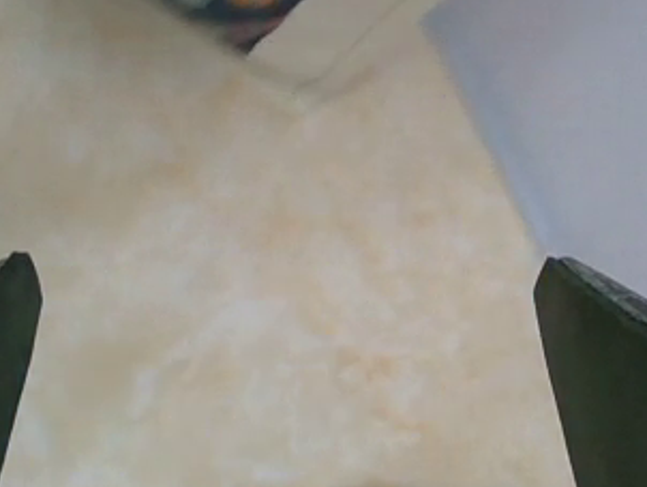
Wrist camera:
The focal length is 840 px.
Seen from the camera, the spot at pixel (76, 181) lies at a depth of 42.1 cm.
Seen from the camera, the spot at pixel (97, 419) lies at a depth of 41.6 cm.
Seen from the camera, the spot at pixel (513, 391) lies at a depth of 56.9 cm.
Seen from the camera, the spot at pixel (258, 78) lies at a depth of 48.4 cm.
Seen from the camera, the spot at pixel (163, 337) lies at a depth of 43.9 cm.
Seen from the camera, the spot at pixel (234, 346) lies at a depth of 46.1 cm.
